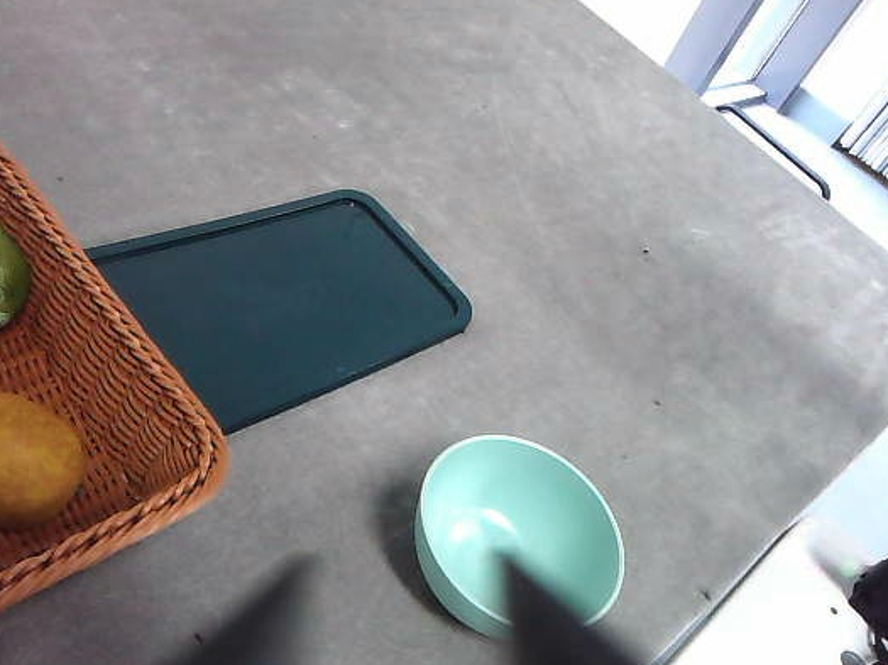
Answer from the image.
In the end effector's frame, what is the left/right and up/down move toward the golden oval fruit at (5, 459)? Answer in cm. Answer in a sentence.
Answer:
To center the golden oval fruit at (5, 459) on the tool axis, the gripper moves 18.1cm to the left and 8.0cm down.
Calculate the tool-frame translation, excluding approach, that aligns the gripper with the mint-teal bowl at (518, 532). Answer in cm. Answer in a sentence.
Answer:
The gripper should go 6.7cm to the right and 17.5cm down.
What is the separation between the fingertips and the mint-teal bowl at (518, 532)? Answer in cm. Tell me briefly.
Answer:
35.6cm away.
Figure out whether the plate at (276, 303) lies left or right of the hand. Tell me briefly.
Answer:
left
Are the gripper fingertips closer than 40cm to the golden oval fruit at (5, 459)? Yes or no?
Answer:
yes
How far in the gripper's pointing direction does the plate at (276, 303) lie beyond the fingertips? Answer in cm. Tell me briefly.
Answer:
Around 41.6cm to go.
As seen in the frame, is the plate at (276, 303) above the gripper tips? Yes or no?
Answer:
Yes.
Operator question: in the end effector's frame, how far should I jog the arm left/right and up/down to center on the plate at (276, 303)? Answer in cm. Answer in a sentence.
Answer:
To line the gripper up with the plate at (276, 303) in its own frame, it should move 9.2cm to the left and 6.1cm down.
